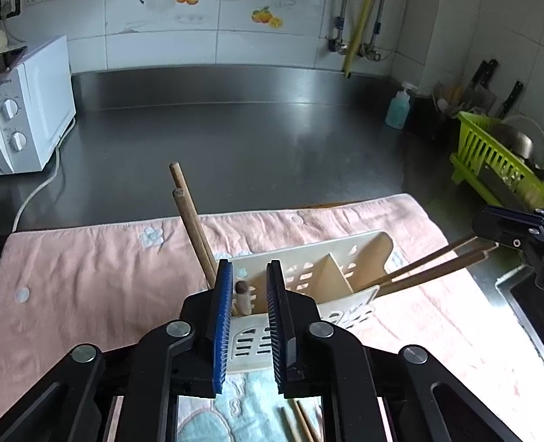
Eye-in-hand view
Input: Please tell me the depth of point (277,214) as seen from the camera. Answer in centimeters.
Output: 53.4 cm.
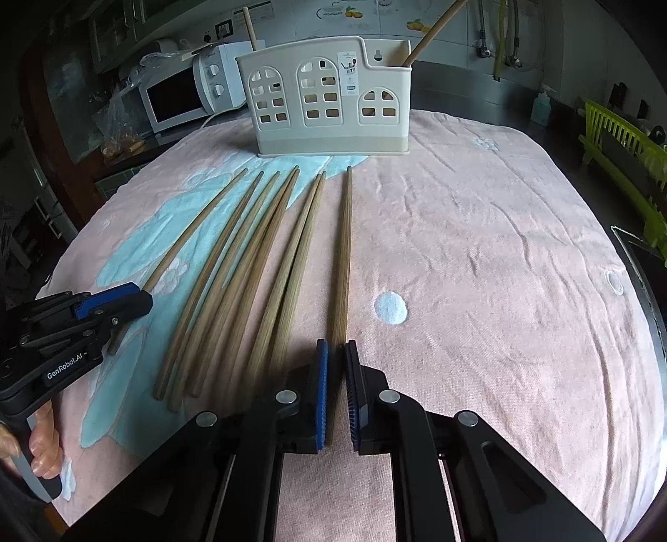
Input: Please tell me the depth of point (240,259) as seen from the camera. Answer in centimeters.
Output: 17.9 cm.
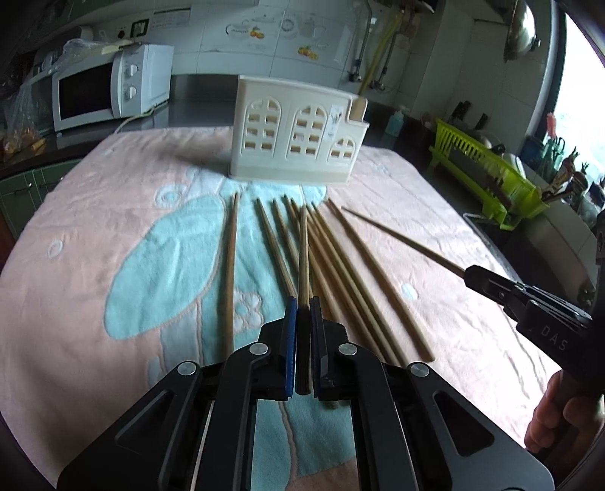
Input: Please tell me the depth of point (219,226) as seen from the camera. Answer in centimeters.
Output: 23.6 cm.
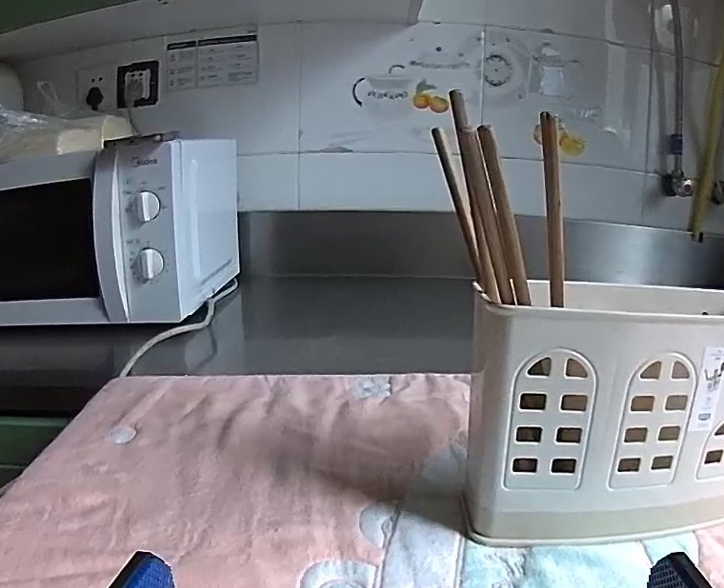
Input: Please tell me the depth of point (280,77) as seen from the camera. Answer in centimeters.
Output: 103.1 cm.
